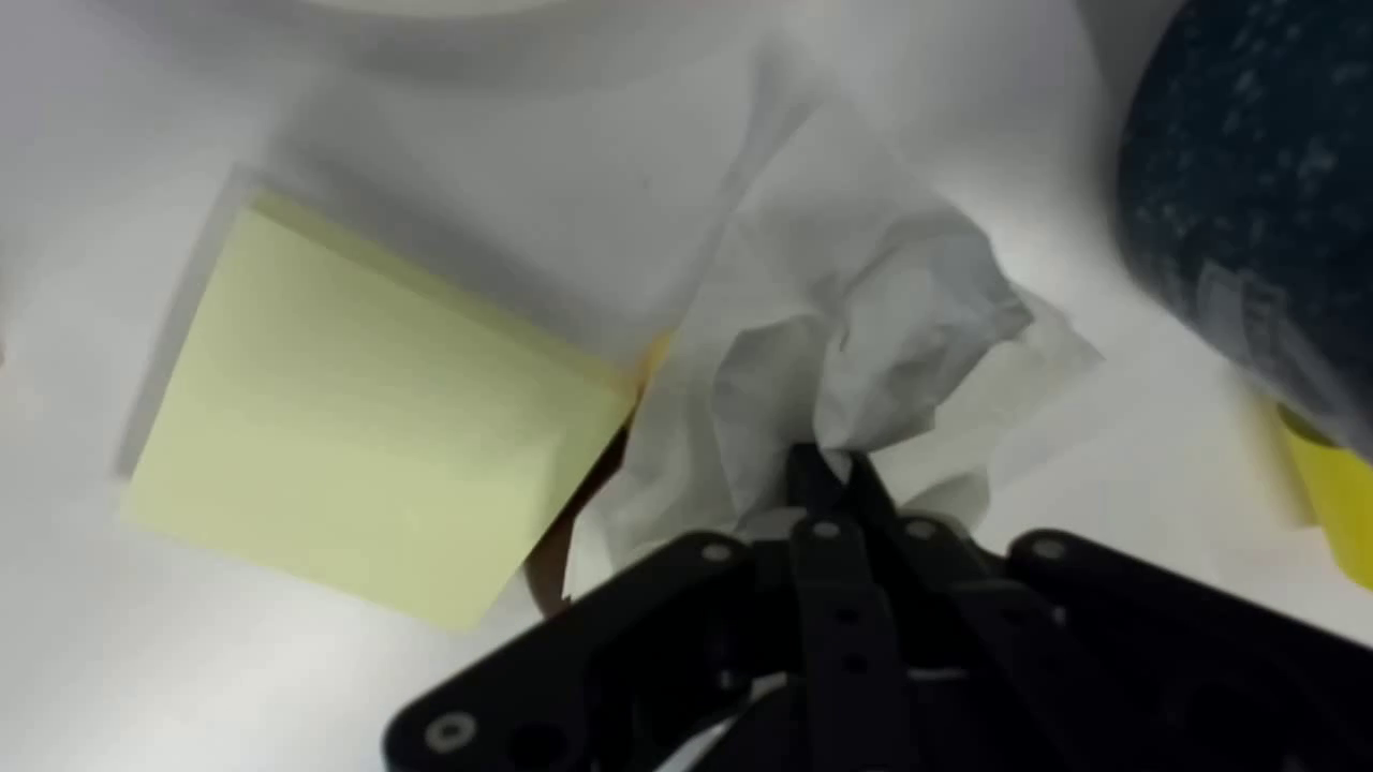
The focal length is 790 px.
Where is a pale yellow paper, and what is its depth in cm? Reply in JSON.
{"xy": [383, 430], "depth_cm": 15.8}
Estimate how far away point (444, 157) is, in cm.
13.8
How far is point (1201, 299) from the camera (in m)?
0.133
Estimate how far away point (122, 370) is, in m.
0.154
